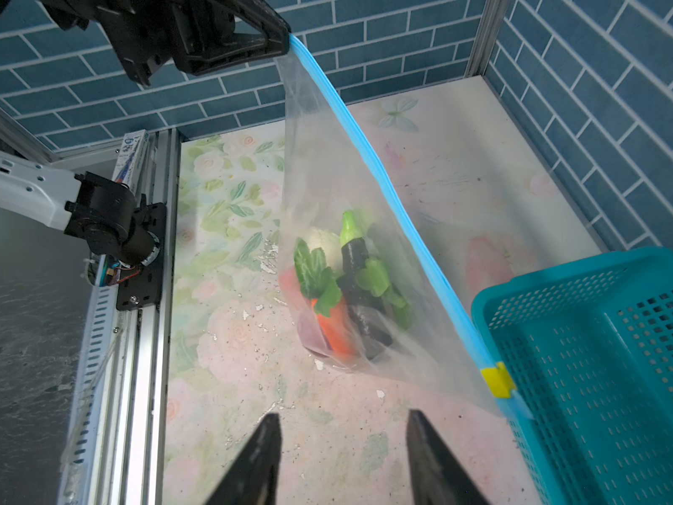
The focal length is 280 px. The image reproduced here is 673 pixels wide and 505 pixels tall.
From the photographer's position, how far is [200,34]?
18.0 cm

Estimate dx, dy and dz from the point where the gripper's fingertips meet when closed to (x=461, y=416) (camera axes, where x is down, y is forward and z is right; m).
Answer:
(0.149, 0.276, 0.166)

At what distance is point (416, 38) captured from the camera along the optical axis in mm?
634

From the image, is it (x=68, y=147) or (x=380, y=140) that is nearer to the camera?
(x=380, y=140)

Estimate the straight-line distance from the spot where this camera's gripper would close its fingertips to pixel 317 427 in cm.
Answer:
33.0

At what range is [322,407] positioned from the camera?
1.266ft

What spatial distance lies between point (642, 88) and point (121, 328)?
32.91 inches

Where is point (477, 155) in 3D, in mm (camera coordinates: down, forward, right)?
(-179, 568, 280)

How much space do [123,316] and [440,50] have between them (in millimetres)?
818

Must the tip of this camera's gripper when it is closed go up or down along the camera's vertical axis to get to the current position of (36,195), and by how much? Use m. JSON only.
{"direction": "up", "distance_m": 0.118}

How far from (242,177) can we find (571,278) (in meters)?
0.56

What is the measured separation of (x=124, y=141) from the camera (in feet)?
2.11

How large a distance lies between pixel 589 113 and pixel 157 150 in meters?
0.83

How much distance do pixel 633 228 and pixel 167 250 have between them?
2.531 ft

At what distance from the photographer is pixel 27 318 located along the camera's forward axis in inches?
19.08

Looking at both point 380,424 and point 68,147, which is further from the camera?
point 68,147

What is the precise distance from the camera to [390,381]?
0.39 meters

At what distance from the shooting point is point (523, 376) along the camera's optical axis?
38.2 centimetres

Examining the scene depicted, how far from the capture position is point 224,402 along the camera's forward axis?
15.73 inches

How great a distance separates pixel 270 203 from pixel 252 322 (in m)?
0.22

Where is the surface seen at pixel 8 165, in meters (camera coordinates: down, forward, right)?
(-0.095, 0.343, -0.386)

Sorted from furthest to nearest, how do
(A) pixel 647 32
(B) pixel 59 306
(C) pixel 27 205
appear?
(B) pixel 59 306 > (A) pixel 647 32 > (C) pixel 27 205

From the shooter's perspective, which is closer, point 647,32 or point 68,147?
point 647,32

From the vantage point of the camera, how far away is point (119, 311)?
474mm

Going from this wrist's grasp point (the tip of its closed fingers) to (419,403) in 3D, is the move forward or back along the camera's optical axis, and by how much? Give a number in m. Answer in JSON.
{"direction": "forward", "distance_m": 0.286}

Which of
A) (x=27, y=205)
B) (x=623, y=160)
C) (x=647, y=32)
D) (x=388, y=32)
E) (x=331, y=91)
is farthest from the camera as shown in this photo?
(x=388, y=32)

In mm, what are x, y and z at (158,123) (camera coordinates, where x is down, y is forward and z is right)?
(-271, 659, -403)
